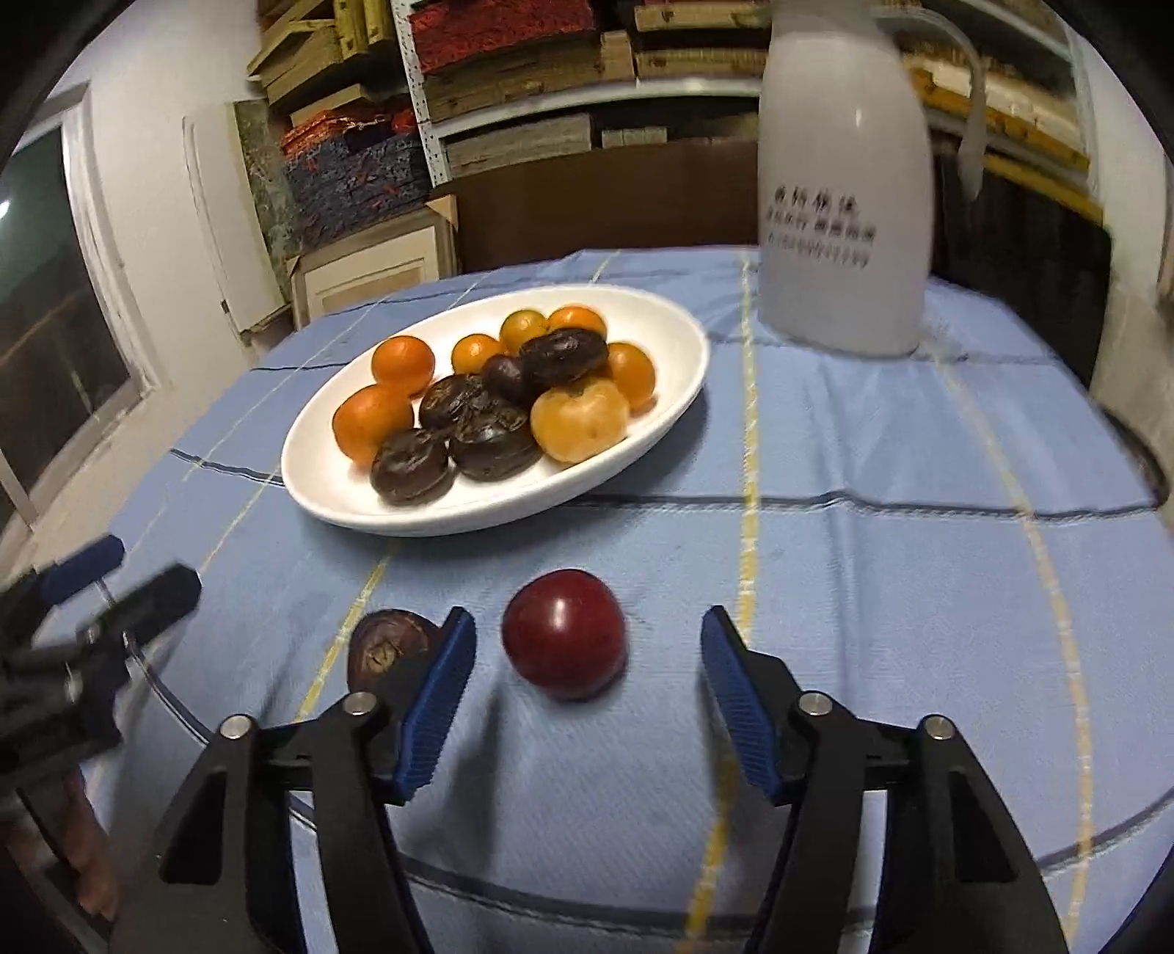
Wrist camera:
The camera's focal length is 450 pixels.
Input: The red plum at (563, 633): how wide, in inches?
Output: About 1.5 inches.
Input: Which is closest to the camera between the red plum at (563, 633) and the tall white thermos jug at (844, 184)?
Output: The nearer one is the red plum.
Input: Say the depth of the dark brown fruit at (384, 648). Report lengths in inches.
Output: It's about 5.5 inches away.
